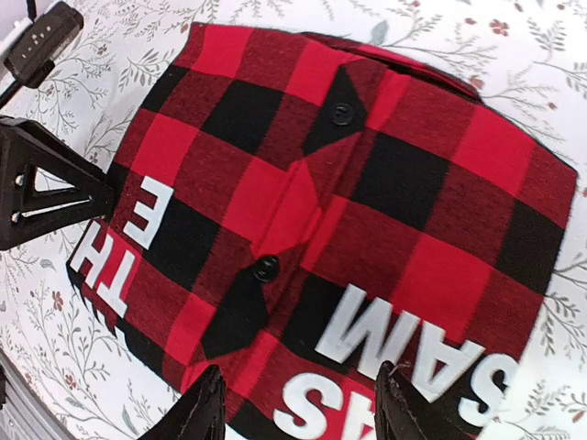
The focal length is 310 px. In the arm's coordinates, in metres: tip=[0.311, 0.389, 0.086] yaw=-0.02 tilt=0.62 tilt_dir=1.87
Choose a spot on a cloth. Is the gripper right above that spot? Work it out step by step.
Cloth: at (323, 201)
Spot straight below the gripper: (319, 346)
Gap right in the picture ~ 0.004 m
Gap up in the picture ~ 0.066 m
Picture right, in the arm's axes = (cos(yaw), sin(yaw)) = (cos(-0.02), sin(-0.02)) = (1.000, -0.020)
Picture up, in the arm's axes = (-sin(yaw), cos(yaw)) = (0.020, 1.000)
Move = gap right * picture right + gap up * picture up = 0.004 * (1.000, -0.020) + 0.066 * (0.020, 1.000) = (0.005, 0.066) m
Goal = tip + move = (0.311, 0.389) + (0.005, 0.066) = (0.316, 0.455) m
Distance to move = sqrt(0.005**2 + 0.066**2) = 0.066 m
Lined up (within 0.02 m)? 0.066 >= 0.02, so no
